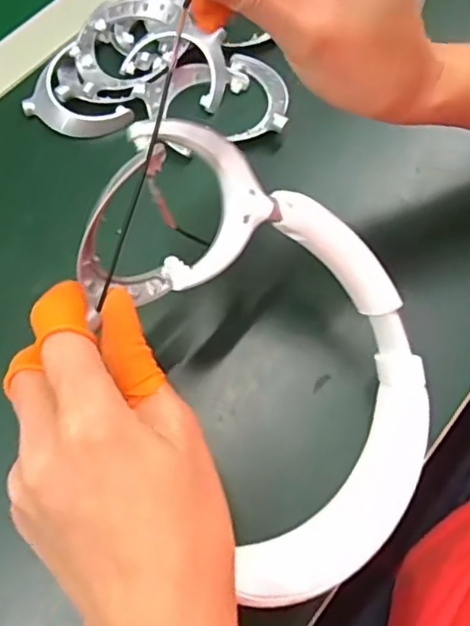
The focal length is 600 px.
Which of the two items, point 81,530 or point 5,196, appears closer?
point 81,530

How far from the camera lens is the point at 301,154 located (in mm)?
387

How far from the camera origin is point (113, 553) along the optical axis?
0.201m

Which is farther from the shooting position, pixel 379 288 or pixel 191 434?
pixel 379 288

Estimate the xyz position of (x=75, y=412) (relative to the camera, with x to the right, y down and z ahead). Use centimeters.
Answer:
(-5.1, 3.1, 19.7)

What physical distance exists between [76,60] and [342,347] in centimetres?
26.1

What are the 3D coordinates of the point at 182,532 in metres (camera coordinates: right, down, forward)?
(-0.017, 0.068, 0.205)

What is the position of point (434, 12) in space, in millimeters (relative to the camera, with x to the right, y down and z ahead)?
(146, -218, 419)

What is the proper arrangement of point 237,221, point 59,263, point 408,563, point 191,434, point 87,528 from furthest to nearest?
point 408,563
point 59,263
point 237,221
point 191,434
point 87,528

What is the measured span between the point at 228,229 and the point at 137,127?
6.0cm

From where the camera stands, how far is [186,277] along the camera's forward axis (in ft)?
0.852

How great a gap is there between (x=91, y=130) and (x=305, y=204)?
183 millimetres

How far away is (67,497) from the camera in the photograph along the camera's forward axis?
197 millimetres

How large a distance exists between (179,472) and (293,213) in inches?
4.73

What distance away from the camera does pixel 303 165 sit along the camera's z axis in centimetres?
39.0

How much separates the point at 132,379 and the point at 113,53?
27.3cm

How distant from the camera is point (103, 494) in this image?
19.6 centimetres

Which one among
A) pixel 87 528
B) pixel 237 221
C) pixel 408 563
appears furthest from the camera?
pixel 408 563

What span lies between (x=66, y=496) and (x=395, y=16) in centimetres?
19.6

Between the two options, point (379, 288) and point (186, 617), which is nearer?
point (186, 617)

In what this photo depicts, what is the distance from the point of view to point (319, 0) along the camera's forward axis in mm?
205

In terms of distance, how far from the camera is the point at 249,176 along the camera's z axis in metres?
0.265

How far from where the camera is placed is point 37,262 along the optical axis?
0.358 meters
